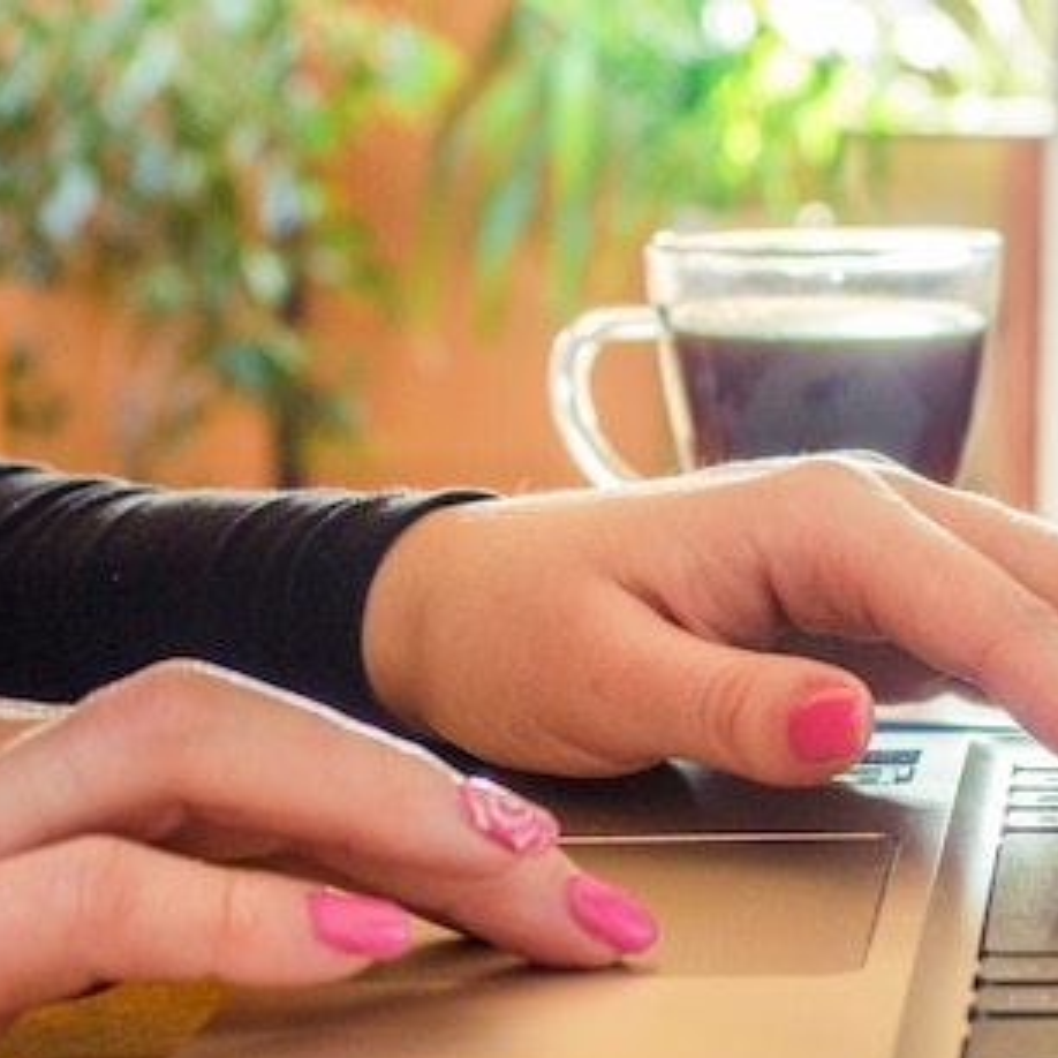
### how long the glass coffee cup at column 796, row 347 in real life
around 97 mm

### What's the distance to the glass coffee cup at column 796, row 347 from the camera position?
around 905 mm

